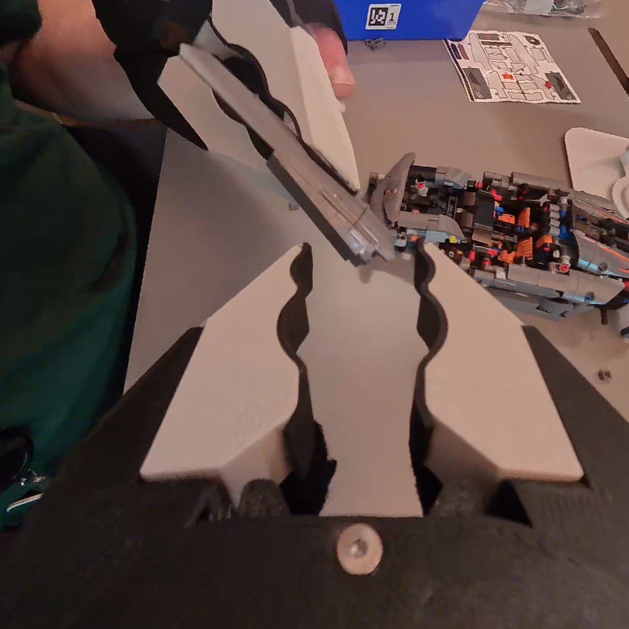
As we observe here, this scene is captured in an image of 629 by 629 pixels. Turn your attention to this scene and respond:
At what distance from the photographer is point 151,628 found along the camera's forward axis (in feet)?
0.16

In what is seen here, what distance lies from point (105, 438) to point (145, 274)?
0.27 m

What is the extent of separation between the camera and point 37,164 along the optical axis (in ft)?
0.82

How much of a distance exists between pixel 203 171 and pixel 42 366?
0.21m

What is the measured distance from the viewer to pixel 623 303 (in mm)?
304

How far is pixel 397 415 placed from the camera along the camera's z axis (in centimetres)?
28.5

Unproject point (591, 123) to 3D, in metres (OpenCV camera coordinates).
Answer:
(0.354, -0.243, 0.427)

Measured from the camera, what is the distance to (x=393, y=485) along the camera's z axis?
0.876 ft

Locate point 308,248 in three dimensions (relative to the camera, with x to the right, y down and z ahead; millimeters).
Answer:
(-1, -23, 131)

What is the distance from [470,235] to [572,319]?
124 mm

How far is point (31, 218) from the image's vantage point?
24.0 centimetres

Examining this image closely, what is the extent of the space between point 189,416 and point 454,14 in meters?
0.57

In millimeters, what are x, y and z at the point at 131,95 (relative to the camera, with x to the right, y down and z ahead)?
(-138, -171, 307)

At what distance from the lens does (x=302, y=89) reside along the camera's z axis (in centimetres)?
14.5

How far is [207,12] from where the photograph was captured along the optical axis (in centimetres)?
17.1

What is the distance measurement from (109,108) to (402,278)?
28.2 centimetres

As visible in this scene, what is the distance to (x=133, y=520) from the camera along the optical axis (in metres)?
0.06
